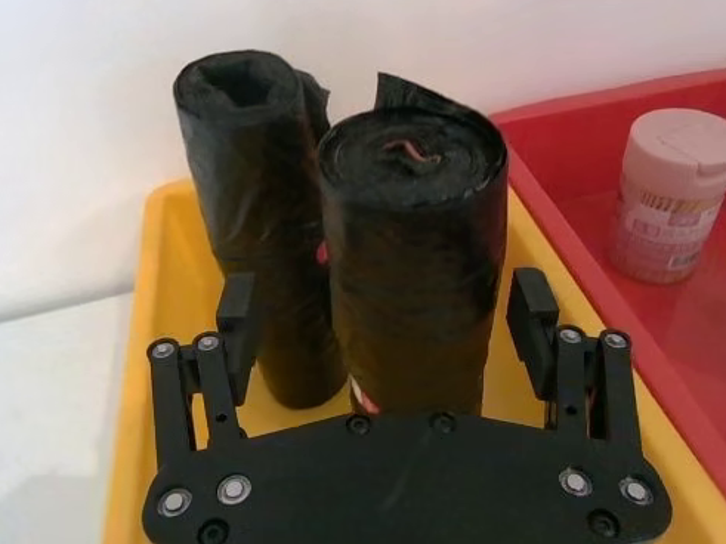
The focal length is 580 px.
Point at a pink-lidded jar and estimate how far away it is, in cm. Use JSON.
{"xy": [683, 153], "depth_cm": 27.5}
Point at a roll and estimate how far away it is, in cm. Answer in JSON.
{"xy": [253, 113], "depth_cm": 18.2}
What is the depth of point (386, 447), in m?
0.11
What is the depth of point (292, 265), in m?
0.22
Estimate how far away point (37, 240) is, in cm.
32.6
